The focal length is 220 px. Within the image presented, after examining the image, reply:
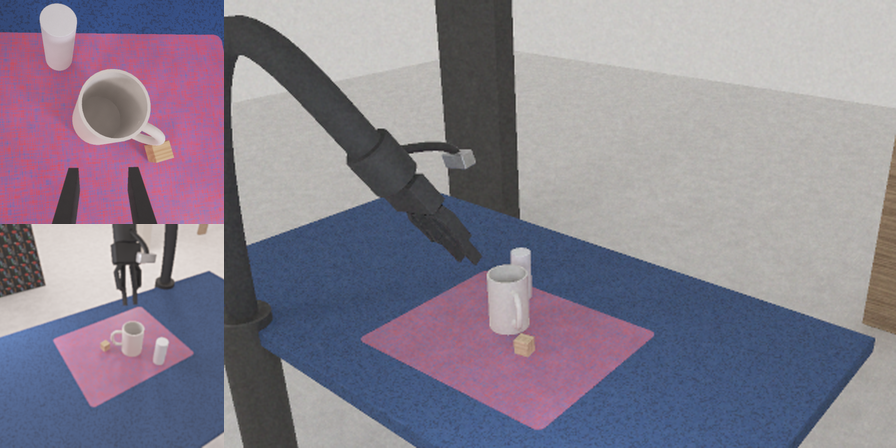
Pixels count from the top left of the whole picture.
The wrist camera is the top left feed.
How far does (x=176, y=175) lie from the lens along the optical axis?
11.59 inches

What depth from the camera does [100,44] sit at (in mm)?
302

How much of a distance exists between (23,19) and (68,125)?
0.155 metres

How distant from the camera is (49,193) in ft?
0.830

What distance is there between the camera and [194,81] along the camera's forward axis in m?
0.327

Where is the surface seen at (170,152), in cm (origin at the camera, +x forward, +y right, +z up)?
(27.1, 7.2, -5.1)

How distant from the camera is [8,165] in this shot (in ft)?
0.812

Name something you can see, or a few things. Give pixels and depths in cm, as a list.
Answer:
- mug (114, 110): 28.6 cm
- cylinder (58, 35): 19.8 cm
- block (159, 152): 26.7 cm

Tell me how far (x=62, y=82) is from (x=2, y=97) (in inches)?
3.01

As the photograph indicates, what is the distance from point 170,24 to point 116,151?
21.2 centimetres

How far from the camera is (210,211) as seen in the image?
0.297 m

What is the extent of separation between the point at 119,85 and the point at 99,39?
4.28 inches

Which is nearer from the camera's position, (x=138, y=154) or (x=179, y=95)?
(x=138, y=154)

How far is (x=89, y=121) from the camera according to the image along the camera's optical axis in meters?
0.275

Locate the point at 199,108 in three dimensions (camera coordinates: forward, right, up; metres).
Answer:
(0.321, 0.127, 0.005)

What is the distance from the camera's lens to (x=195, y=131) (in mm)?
313
